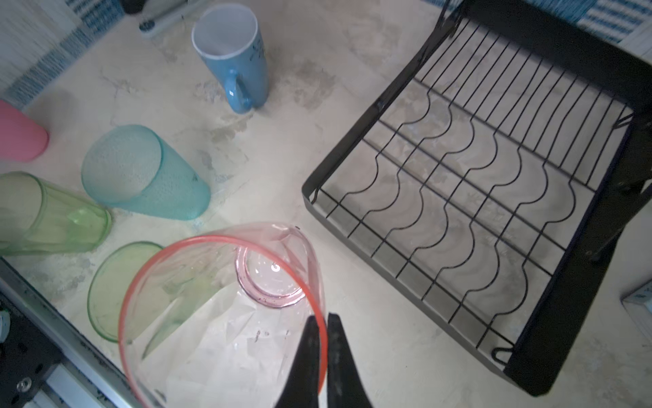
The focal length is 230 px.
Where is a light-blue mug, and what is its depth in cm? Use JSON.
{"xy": [227, 40], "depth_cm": 32.9}
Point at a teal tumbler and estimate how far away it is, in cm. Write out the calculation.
Pixel: (137, 176)
Opposite edges: (139, 212), (155, 134)
Apparent size = √((155 - 139)² + (212 - 134)²) = 80 px
Physical size ≈ 7.9 cm
Distance from the camera = focal length · physical size / apparent size = 230 · 7.9 / 80 = 22.7 cm
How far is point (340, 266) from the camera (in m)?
0.303
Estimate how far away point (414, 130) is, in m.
0.345
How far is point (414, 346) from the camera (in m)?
0.276
